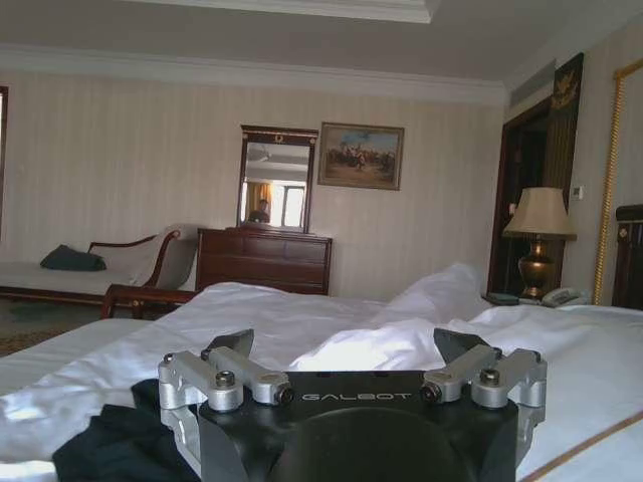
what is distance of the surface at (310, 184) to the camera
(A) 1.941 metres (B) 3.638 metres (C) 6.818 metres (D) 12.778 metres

B

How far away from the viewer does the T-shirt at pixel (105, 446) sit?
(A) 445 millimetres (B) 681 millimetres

A

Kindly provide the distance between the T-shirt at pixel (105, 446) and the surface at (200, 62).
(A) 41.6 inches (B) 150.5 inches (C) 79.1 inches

B

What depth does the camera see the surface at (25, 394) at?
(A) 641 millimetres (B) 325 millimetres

A

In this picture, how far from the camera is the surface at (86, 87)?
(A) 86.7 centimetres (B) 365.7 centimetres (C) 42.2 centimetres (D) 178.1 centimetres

B

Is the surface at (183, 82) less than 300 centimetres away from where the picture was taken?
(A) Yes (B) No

B

